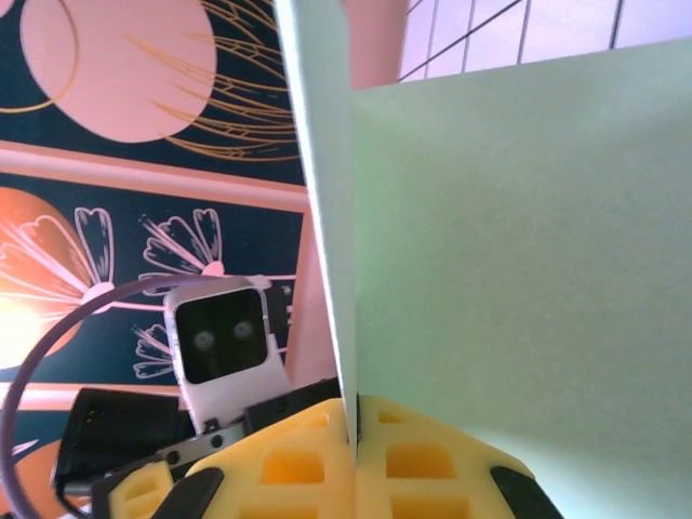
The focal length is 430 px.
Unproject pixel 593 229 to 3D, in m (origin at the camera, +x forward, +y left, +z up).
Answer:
(0.158, -0.092, 0.013)

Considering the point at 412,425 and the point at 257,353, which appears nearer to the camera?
the point at 412,425

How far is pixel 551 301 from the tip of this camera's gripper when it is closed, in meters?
0.103

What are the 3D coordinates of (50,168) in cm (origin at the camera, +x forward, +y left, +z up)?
(59.7, 41.7, 13.6)

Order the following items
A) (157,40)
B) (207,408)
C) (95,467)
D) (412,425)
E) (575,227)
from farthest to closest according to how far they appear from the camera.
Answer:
(157,40) → (95,467) → (207,408) → (575,227) → (412,425)

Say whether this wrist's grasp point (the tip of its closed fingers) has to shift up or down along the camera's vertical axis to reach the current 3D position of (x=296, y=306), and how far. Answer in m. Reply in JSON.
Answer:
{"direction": "down", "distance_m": 0.036}

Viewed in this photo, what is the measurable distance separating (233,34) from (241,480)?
2.294 feet

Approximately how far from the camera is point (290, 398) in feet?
0.698

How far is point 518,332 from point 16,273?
27.20 inches

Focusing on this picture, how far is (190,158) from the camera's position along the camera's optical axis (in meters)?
0.642

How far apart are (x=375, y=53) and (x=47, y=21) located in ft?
1.527

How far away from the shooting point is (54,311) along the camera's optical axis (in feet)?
2.034

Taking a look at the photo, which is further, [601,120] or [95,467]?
[95,467]

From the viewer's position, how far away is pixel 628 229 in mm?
156

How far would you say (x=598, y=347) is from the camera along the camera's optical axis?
15.6cm

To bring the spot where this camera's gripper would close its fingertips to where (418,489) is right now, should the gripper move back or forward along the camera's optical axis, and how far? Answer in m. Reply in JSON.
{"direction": "back", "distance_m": 0.034}

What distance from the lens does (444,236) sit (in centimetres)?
17.1

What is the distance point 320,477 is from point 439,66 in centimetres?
54.5

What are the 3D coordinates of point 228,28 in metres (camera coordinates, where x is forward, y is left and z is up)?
(0.629, 0.174, 0.349)

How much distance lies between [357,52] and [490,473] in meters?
0.713

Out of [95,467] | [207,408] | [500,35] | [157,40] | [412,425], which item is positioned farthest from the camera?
[157,40]

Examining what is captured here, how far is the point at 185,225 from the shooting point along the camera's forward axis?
653mm

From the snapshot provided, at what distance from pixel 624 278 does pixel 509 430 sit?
7.1cm

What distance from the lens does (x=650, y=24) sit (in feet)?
0.831

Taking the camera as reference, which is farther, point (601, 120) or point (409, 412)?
point (601, 120)

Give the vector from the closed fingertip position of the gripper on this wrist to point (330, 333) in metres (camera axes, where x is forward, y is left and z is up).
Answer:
(0.634, 0.028, -0.083)

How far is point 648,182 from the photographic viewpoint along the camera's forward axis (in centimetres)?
15.5
